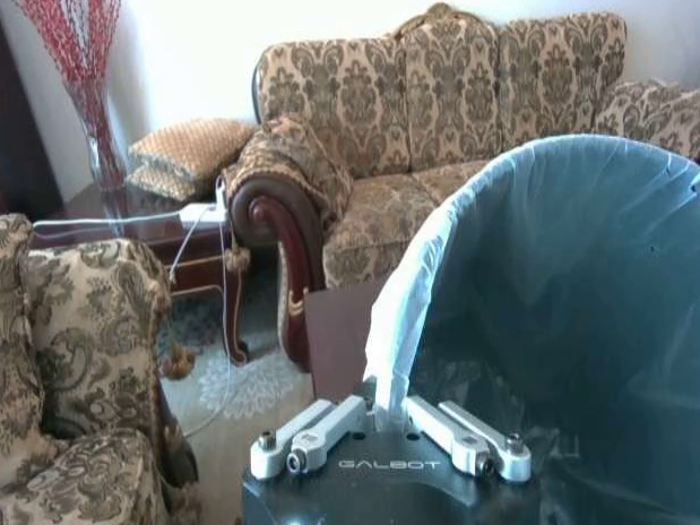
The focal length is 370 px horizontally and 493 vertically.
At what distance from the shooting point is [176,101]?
2.018 meters

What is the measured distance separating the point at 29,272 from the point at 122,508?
439 millimetres

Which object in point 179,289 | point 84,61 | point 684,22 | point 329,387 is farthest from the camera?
point 684,22

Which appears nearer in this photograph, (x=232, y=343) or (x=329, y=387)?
(x=329, y=387)

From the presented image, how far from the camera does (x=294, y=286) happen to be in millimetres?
1461

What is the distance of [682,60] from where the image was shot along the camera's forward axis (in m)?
2.404

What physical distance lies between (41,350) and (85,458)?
8.14 inches

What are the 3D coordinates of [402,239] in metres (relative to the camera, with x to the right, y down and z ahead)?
(0.206, -0.069, 1.436)

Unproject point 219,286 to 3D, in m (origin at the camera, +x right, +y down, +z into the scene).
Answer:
(-0.522, 0.073, 1.495)

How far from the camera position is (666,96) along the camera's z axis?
1.756 m

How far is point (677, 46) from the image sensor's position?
237.1 cm

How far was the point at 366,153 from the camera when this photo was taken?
6.199 feet

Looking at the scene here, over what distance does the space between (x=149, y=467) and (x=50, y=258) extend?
41.0 cm

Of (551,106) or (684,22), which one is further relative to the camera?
(684,22)

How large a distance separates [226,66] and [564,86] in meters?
1.845

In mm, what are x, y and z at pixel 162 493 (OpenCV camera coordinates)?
(-458, 424, 900)

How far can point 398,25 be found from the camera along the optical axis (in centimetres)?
207.9

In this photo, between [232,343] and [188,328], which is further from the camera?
[188,328]

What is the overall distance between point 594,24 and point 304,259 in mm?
1872

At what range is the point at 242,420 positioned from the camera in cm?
141.0

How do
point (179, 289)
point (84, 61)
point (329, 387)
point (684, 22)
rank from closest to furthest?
1. point (329, 387)
2. point (179, 289)
3. point (84, 61)
4. point (684, 22)

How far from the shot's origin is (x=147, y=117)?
6.618 ft

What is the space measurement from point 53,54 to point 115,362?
1.484 metres
